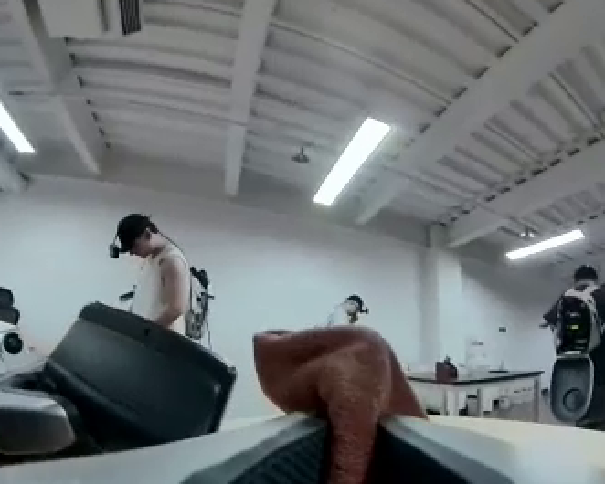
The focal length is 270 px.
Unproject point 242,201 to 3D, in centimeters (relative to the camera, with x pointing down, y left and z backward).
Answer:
(-53.5, 79.9, -371.7)

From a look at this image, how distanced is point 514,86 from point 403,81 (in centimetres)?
89.2

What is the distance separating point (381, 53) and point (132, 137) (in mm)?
2916

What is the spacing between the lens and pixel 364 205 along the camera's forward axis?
3.74 m

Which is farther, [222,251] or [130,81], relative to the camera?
[222,251]

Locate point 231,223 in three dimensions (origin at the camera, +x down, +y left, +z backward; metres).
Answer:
(-0.241, 0.915, -3.596)

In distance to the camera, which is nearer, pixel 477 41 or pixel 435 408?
pixel 477 41

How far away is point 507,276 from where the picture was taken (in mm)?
4438

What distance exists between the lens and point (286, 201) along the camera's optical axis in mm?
3854

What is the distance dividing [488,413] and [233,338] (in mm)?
3904

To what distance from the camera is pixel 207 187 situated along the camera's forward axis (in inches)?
144.40

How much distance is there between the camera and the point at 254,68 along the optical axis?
6.574 ft

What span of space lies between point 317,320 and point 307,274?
60.9 cm

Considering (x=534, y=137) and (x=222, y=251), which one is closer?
(x=534, y=137)

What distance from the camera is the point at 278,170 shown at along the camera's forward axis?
3.58 metres

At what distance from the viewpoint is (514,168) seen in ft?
8.85

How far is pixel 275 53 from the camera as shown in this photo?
2064mm
